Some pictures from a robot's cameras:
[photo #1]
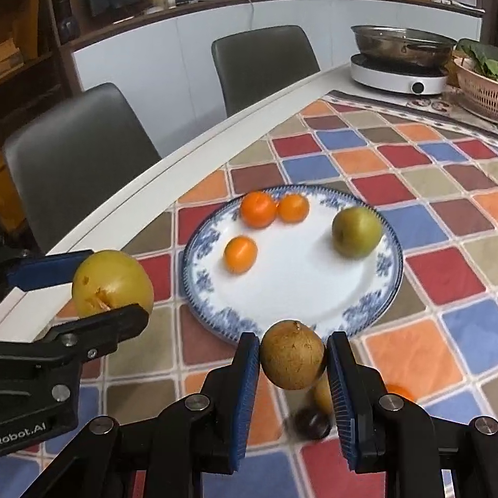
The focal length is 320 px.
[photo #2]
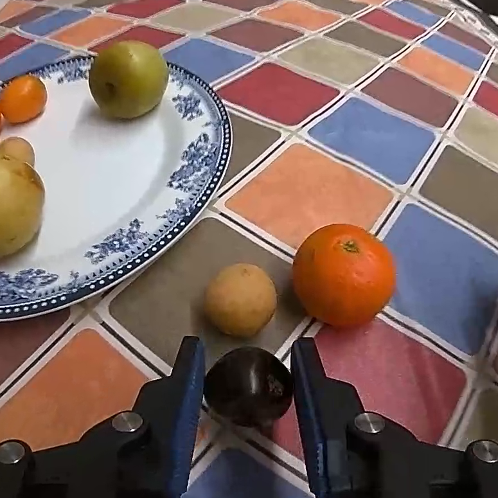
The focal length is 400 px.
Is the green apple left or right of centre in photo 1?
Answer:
right
